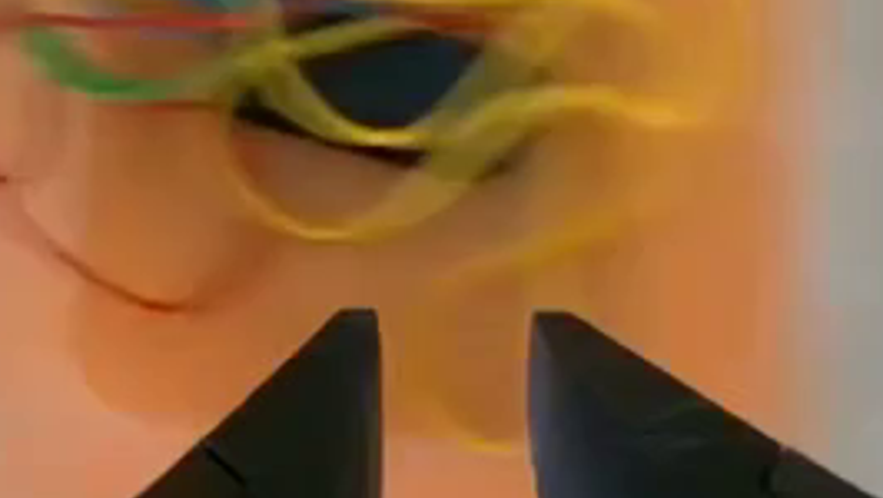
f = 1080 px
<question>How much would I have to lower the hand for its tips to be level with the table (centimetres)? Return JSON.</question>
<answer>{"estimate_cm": 8.9}</answer>
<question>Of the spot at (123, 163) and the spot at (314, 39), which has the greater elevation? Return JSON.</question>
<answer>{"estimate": "spot at (314, 39)"}</answer>
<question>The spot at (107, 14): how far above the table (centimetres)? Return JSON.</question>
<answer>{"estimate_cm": 3.7}</answer>
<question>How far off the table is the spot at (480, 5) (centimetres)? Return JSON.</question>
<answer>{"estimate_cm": 2.0}</answer>
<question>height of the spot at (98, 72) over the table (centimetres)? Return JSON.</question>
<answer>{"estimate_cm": 2.7}</answer>
